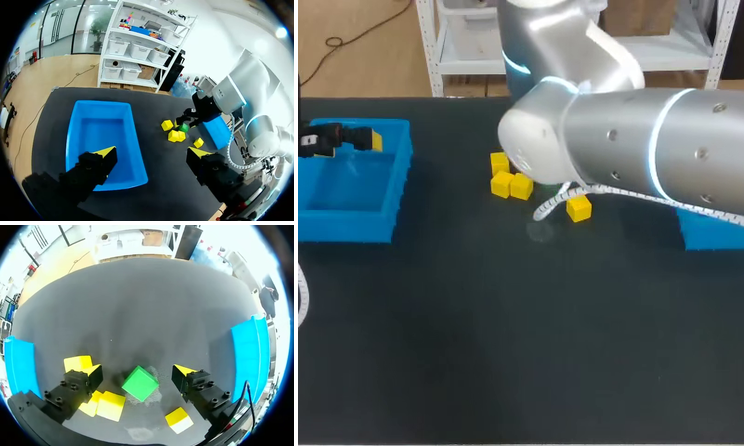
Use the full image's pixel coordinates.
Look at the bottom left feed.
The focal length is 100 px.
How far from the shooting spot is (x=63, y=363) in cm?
11.8

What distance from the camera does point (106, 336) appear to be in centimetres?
13.0

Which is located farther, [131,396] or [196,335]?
[196,335]

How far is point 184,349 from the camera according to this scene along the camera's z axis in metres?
0.129

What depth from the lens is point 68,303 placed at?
14.1cm

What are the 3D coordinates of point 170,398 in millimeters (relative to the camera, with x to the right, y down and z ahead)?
(43, 95, 113)

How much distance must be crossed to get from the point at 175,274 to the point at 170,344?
0.456 feet

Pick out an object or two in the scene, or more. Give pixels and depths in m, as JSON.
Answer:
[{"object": "green cube", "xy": [139, 384], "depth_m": 0.095}]

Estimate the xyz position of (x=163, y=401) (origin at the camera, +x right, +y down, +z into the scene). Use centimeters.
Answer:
(3.2, 10.0, 11.1)

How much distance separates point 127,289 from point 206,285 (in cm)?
17.3

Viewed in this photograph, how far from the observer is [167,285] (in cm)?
15.3

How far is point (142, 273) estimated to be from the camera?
0.157m

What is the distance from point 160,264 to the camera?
16.6 centimetres

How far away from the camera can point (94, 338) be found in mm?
129

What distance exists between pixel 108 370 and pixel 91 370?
1.57 inches

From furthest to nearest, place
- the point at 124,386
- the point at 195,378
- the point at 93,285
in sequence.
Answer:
1. the point at 93,285
2. the point at 124,386
3. the point at 195,378

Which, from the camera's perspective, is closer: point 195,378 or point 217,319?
point 195,378

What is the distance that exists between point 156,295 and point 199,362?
126 millimetres
